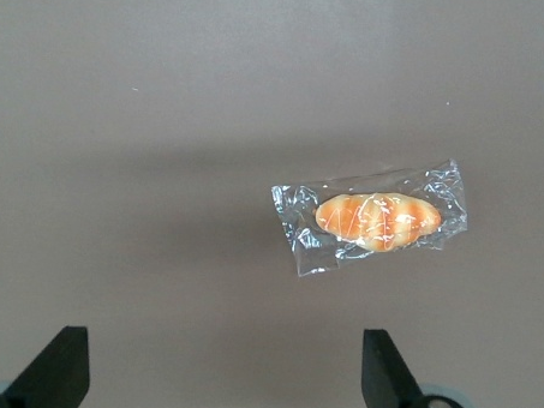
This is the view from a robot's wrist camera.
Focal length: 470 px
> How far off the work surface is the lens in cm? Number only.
48.9
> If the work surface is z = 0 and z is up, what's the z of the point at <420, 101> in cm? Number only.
0.0
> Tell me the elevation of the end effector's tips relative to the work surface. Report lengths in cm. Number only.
33.9
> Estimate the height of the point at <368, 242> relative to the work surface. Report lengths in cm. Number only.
3.3
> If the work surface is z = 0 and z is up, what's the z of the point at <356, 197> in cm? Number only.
2.0
